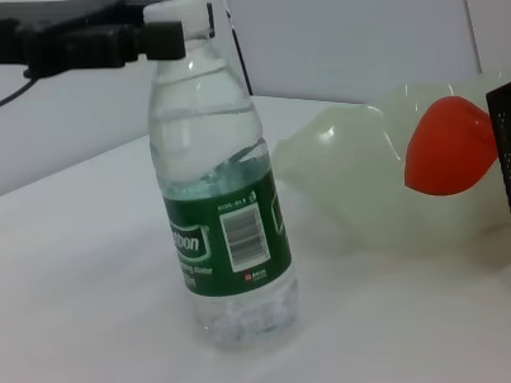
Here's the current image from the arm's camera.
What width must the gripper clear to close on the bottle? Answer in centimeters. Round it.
6 centimeters
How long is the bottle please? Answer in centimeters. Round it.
17 centimeters
